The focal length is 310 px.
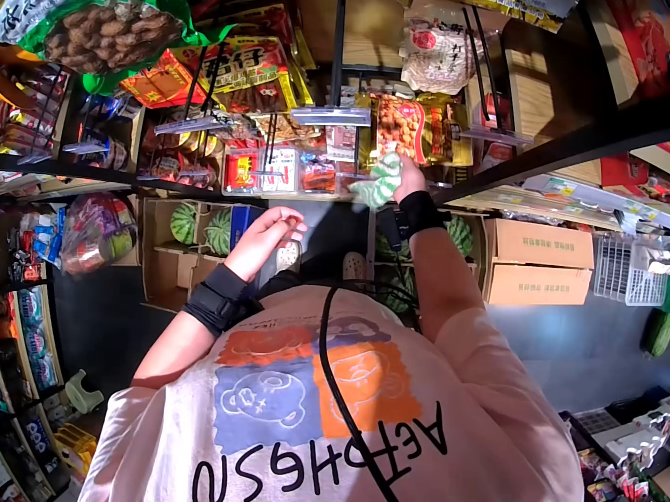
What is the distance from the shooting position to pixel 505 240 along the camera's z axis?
103.8 centimetres

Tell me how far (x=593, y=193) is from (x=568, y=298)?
75.7cm

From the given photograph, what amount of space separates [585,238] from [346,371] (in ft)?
4.568

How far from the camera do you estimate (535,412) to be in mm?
169

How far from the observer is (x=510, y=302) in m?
1.127

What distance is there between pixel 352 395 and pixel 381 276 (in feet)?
3.910

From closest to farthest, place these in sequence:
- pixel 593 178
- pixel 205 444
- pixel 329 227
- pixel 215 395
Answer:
pixel 205 444
pixel 215 395
pixel 593 178
pixel 329 227

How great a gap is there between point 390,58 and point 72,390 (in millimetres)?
2396

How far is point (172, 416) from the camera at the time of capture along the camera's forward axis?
0.196m

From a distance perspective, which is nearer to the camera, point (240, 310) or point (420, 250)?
point (240, 310)

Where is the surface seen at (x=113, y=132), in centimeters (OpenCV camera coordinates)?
(-61.5, -34.9, 65.6)

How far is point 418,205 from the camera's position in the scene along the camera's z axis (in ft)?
1.644

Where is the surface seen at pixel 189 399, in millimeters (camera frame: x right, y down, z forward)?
(-118, 118, 208)

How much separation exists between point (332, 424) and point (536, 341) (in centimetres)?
172.7

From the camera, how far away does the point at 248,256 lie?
404 mm

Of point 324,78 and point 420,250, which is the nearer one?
point 420,250

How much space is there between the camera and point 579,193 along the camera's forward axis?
55.4cm

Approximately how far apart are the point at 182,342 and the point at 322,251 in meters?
1.086

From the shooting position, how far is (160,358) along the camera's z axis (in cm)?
33.0

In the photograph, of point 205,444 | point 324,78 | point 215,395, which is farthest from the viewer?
point 324,78

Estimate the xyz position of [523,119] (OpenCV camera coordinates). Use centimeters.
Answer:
(30.6, -22.0, 40.1)

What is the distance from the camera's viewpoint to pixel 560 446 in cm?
14.0

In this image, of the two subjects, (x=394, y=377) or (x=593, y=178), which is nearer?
(x=394, y=377)
